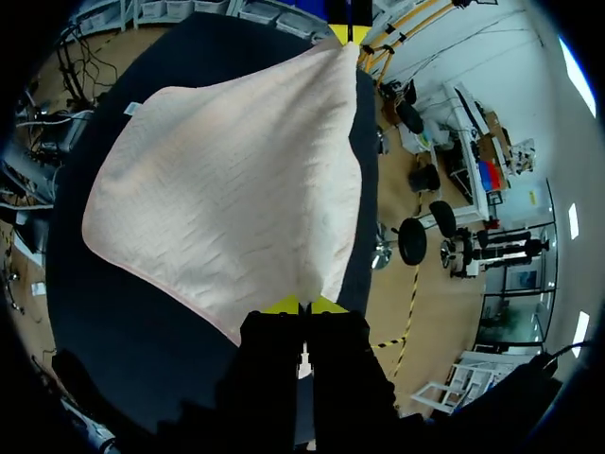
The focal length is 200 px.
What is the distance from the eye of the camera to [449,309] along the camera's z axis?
183.3 centimetres

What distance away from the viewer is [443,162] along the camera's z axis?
205.8 cm

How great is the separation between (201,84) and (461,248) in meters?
2.79

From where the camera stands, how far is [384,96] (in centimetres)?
163.8

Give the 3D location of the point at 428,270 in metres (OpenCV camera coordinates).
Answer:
(1.189, 0.440, 1.658)

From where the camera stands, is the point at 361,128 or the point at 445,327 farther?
the point at 445,327

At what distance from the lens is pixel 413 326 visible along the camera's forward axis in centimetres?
148.4

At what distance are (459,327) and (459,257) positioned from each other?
3.730 ft

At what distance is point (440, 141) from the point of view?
5.578 ft

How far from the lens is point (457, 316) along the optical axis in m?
1.93

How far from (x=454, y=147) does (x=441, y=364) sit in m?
2.89

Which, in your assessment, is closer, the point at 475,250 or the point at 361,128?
the point at 361,128

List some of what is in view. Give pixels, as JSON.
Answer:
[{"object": "fabric", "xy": [274, 208]}]

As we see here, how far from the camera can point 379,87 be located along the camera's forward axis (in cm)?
160.7

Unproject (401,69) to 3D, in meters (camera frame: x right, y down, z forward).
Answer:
(0.945, -1.564, 1.376)

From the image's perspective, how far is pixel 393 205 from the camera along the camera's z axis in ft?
4.85

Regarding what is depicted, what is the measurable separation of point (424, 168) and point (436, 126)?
754mm

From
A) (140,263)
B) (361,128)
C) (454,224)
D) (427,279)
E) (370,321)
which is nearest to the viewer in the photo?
(140,263)
